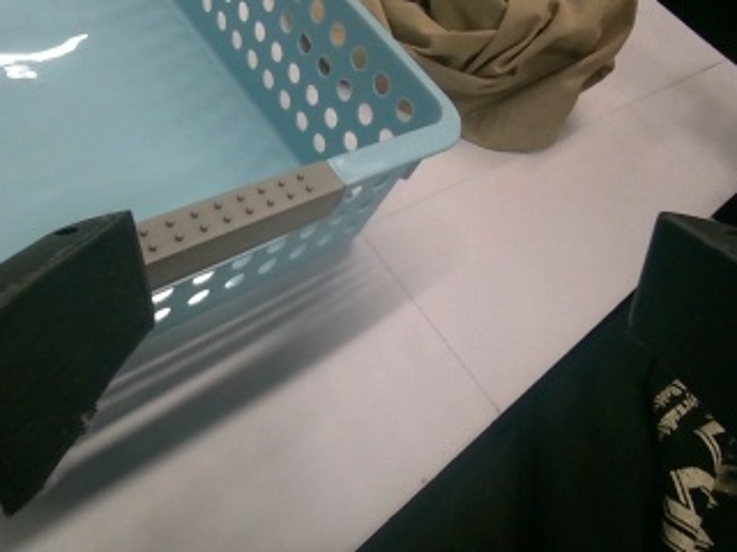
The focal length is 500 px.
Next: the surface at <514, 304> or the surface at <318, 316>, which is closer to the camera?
The surface at <318, 316>
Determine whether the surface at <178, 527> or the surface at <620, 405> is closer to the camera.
The surface at <178, 527>
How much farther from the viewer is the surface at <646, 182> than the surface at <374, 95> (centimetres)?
17 cm
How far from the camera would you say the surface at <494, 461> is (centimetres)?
21 cm
